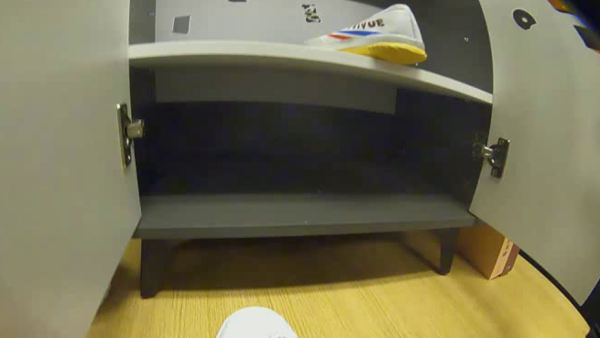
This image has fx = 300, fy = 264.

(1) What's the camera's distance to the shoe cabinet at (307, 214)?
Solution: Estimated at 13.2 inches.
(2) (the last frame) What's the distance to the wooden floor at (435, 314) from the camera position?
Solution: Close to 13.1 inches.
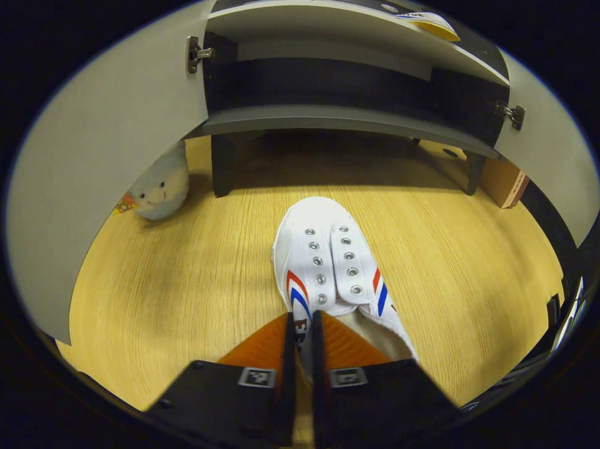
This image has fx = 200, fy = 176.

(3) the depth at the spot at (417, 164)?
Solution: 13.8 inches or so.
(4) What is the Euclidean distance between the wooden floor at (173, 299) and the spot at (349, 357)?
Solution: About 7.0 inches.
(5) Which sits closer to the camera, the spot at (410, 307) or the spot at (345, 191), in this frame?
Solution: Going with the spot at (410, 307).
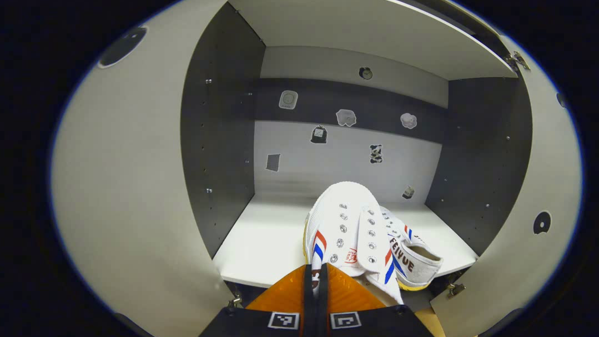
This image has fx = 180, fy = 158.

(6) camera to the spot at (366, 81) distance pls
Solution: About 14.0 inches.
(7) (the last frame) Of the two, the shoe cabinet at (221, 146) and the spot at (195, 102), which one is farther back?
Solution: It would be the shoe cabinet at (221, 146).
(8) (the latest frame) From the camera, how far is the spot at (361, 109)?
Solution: About 14.8 inches from the camera.
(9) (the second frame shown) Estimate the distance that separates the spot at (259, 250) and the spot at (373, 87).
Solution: It comes to 18.9 inches.
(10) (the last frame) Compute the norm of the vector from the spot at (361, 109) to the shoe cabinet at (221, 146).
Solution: Around 12.3 inches.
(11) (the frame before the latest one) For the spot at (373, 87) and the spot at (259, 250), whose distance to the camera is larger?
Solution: My answer is the spot at (373, 87).
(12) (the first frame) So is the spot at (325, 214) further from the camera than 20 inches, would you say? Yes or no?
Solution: no
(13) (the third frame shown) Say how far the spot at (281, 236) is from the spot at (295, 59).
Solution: The distance is about 17.0 inches.
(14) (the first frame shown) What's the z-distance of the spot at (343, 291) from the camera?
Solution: About 14.2 inches.
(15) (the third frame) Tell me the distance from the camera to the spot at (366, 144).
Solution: Close to 15.7 inches.
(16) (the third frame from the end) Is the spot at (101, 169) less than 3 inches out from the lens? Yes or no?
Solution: no
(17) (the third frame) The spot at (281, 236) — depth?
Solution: 11.2 inches from the camera.
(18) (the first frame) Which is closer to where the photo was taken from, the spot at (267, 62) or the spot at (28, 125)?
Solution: The spot at (28, 125) is closer to the camera.
